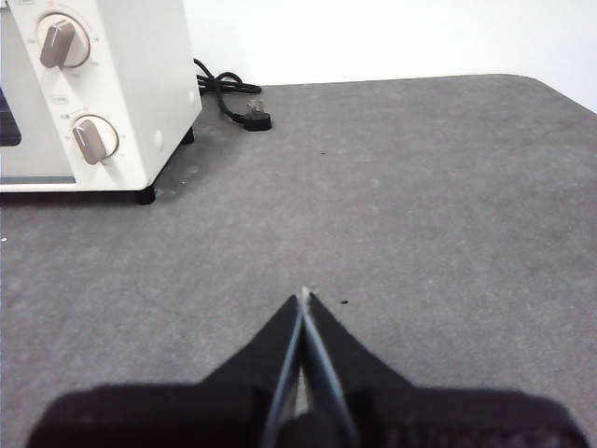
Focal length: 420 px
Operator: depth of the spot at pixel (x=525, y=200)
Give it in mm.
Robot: ~396 mm.
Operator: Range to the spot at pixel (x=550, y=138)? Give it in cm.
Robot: ~50.9 cm.
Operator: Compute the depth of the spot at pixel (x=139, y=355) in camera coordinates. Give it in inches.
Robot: ~10.2 in.
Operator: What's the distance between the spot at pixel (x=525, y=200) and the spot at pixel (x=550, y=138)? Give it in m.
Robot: ~0.164 m.
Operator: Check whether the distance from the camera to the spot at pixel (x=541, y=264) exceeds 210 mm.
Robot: Yes.
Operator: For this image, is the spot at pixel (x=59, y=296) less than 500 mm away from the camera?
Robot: Yes.
